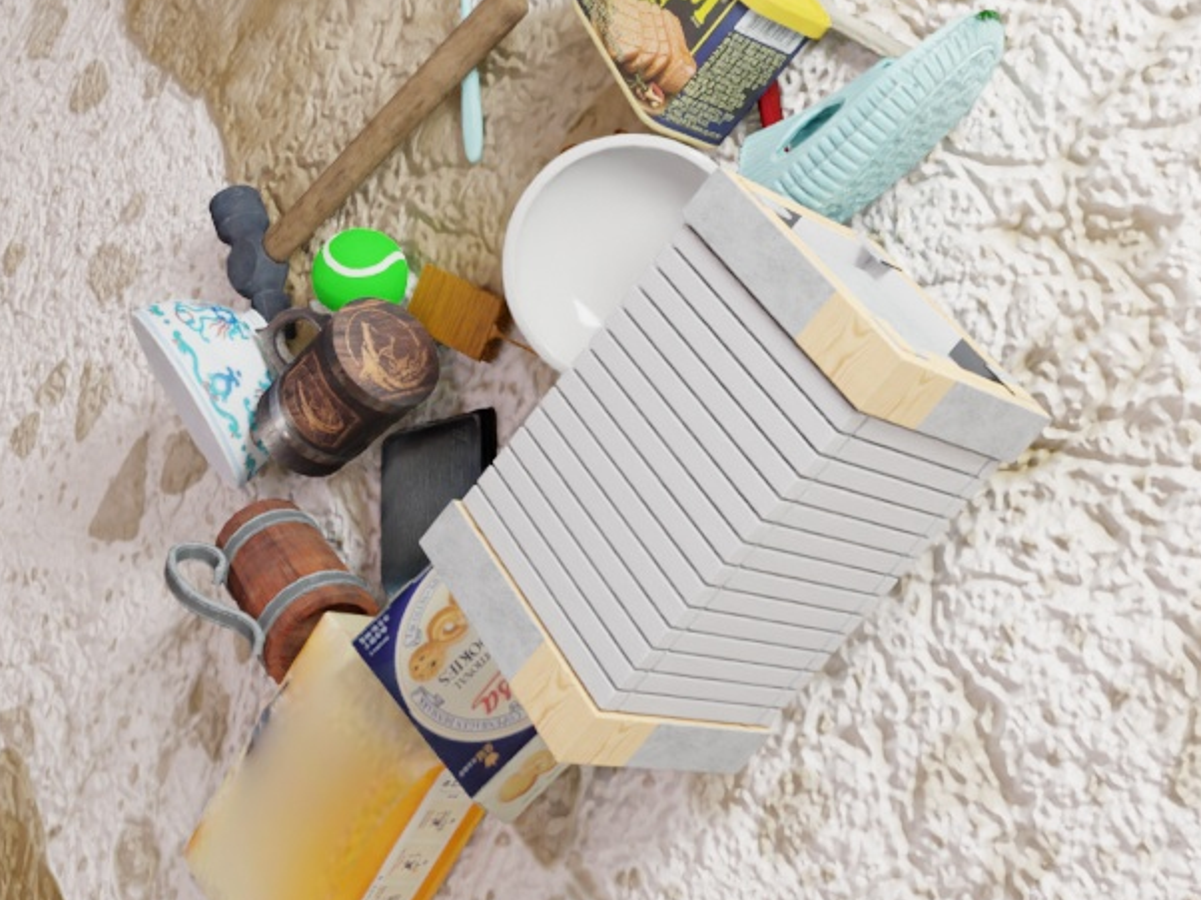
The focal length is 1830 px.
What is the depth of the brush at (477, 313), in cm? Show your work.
Edge pixels: (410, 295), (531, 350)
Physical span across the line of sight ≈ 8.6 cm
Span in pixels = sqrt((531 - 410)^2 + (350 - 295)^2) = 133 px
Depth = focal length * physical span / span in pixels = 1830 * 8.6 / 133 = 118.3 cm
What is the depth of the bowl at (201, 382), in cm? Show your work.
Edge pixels: (144, 306), (246, 483)
Physical span across the line of sight ≈ 14.3 cm
Span in pixels = sqrt((246 - 144)^2 + (483 - 306)^2) = 204 px
Depth = focal length * physical span / span in pixels = 1830 * 14.3 / 204 = 128.3 cm
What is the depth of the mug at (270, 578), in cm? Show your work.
Edge pixels: (171, 547), (282, 678)
Physical span across the line of sight ≈ 11.1 cm
Span in pixels = sqrt((282 - 171)^2 + (678 - 547)^2) = 172 px
Depth = focal length * physical span / span in pixels = 1830 * 11.1 / 172 = 118.1 cm
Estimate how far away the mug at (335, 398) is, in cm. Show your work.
Edge pixels: (268, 388), (435, 387)
Physical span across the line of sight ≈ 11.0 cm
Span in pixels = sqrt((435 - 268)^2 + (388 - 387)^2) = 167 px
Depth = focal length * physical span / span in pixels = 1830 * 11.0 / 167 = 120.5 cm
